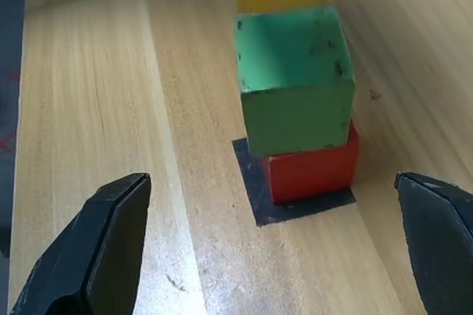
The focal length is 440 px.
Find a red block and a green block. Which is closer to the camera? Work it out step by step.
Red block: pixel (305, 174), depth ≈ 19.3 cm
Green block: pixel (296, 72), depth ≈ 15.1 cm
Compare the depths: 15.1 < 19.3
Closer to the camera: green block
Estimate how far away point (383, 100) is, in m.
0.237
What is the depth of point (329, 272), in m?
0.188
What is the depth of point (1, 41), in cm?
152.2
